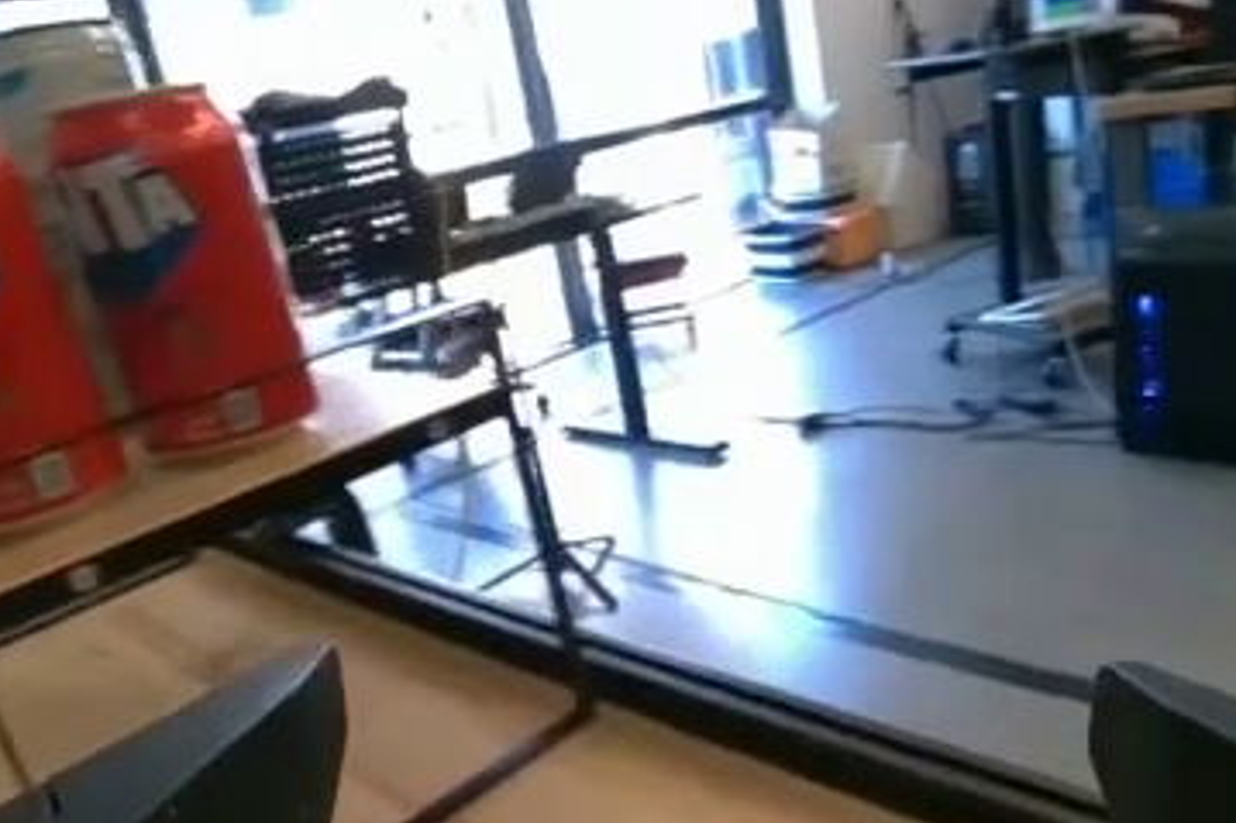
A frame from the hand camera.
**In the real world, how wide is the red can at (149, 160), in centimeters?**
6.0

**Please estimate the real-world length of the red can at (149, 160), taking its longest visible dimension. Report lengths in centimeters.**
11.9

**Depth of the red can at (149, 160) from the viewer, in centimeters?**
35.8

